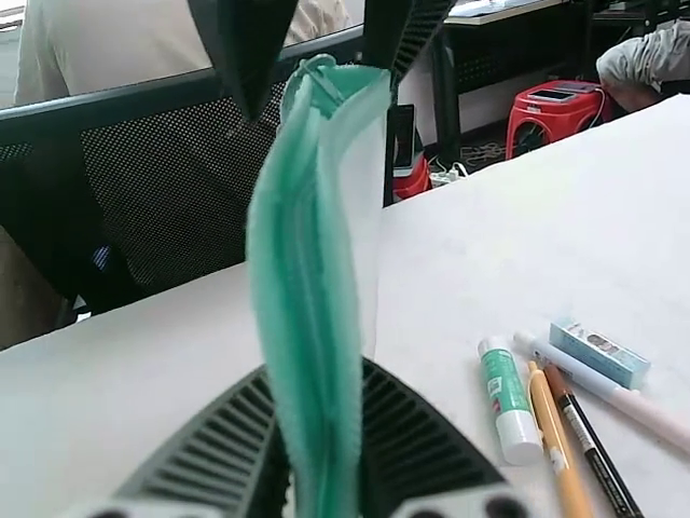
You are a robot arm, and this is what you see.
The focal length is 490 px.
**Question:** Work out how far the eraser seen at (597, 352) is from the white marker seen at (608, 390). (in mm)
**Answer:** The distance is about 22 mm.

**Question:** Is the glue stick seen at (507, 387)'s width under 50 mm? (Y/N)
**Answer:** Y

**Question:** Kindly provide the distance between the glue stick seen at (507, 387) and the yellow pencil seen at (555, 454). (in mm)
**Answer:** About 41 mm.

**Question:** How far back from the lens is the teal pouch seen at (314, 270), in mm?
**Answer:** Estimated at 102 mm.

